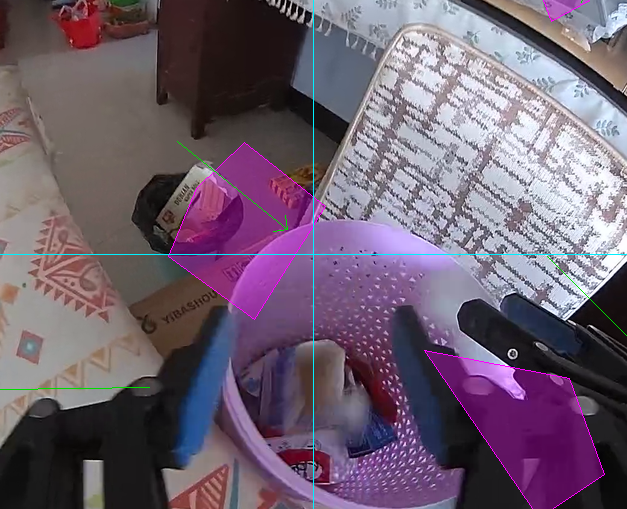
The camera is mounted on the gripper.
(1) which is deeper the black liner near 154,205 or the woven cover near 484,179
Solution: black liner
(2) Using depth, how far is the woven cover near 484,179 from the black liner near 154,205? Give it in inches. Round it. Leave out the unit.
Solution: 32
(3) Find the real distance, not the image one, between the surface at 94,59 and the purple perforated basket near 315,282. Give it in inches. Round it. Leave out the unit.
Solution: 88
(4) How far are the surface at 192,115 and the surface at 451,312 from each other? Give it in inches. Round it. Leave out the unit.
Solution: 55
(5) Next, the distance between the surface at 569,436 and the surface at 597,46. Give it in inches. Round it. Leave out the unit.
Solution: 29
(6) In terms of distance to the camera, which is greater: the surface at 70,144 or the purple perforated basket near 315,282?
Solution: surface at 70,144
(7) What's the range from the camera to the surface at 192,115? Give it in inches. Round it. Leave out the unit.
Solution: 55
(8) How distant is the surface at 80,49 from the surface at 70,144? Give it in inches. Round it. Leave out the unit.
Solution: 43
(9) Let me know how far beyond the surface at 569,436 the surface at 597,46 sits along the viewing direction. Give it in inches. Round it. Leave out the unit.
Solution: 15
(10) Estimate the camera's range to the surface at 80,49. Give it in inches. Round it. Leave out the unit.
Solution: 69
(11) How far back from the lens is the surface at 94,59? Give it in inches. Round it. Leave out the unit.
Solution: 67
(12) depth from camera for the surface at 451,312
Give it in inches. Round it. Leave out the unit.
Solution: 12
